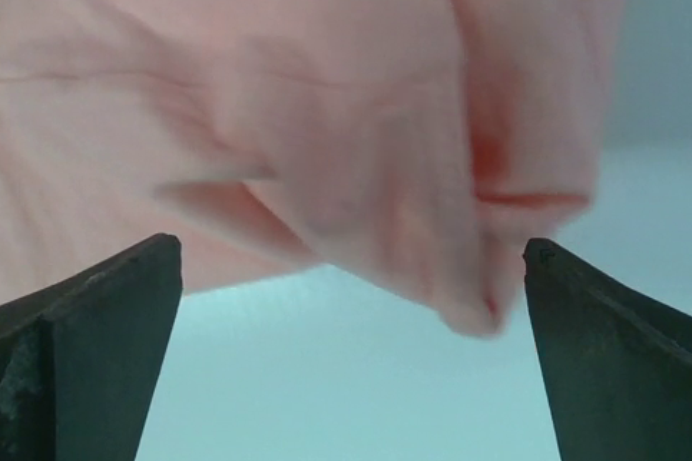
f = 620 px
Operator: Tell me how much farther the gripper must advance to line up with the cloth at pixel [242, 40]. (in centimeters) Number only.
Robot: 5.9
Operator: I'm aiming for the cloth: left or right from here?
Robot: left
